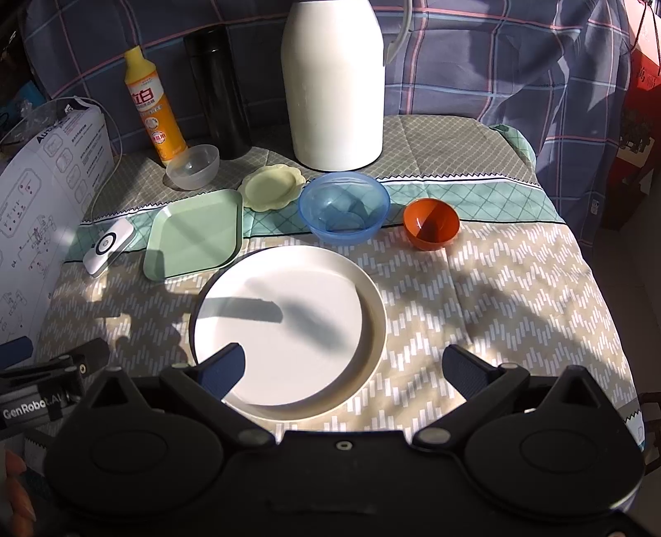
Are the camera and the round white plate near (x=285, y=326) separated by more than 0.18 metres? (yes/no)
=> Yes
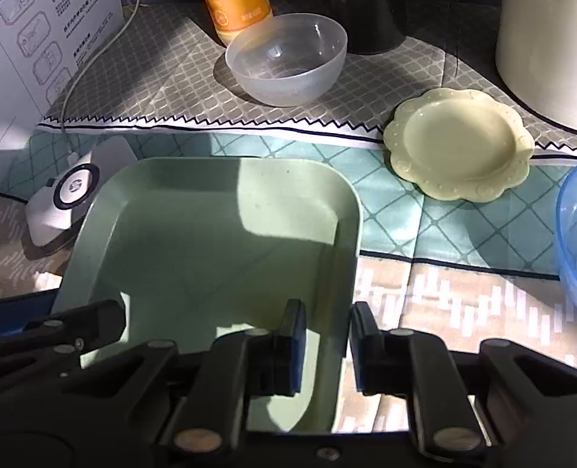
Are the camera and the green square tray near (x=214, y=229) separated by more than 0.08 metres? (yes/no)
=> Yes
